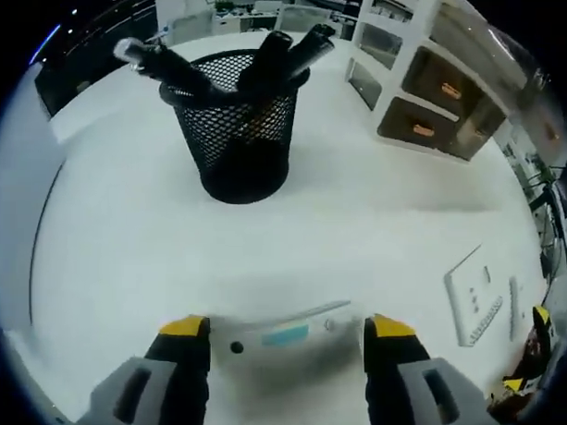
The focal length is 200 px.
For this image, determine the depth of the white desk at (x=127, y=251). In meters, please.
0.128

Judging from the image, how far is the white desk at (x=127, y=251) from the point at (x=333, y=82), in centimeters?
37.4

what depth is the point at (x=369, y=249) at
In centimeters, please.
14.3

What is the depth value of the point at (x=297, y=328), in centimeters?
11.4

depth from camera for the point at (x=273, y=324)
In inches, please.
4.5

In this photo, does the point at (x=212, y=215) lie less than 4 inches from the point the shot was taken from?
no

